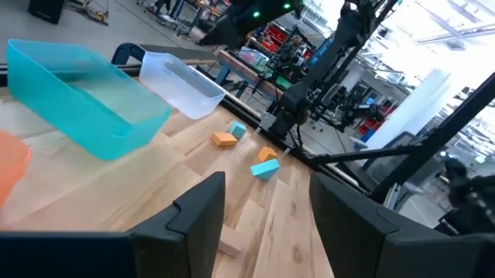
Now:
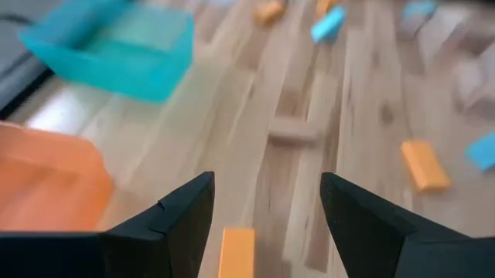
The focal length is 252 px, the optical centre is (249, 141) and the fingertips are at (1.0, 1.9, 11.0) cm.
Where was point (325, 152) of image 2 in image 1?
[243, 267]
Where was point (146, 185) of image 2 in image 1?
[49, 227]
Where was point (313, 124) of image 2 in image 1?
[238, 238]
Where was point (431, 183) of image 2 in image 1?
out of view
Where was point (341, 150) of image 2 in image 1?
[257, 270]
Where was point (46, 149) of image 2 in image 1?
out of view
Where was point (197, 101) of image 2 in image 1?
[140, 174]
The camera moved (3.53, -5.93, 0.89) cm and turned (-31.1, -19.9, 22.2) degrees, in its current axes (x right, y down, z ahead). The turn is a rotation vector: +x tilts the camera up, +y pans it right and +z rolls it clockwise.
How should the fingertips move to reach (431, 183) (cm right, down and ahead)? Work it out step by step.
Match in image 1: out of view, so can't triangulate
Estimated depth: about 28.0 cm
Right of the camera: about 20.5 cm
Down from the camera: about 4.8 cm
Offset = (right, down, depth) - fingertips = (20.5, 4.8, 28.0) - (1.0, 1.9, 11.0) = (19.5, 2.9, 17.0) cm
Between the fingers? no
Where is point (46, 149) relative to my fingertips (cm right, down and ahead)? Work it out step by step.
Match in image 1: out of view, so can't triangulate
Estimated depth: about 26.1 cm
Right of the camera: about -21.3 cm
Down from the camera: about 0.9 cm
Offset = (right, down, depth) - fingertips = (-21.3, 0.9, 26.1) - (1.0, 1.9, 11.0) = (-22.3, -1.0, 15.1) cm
Between the fingers? no
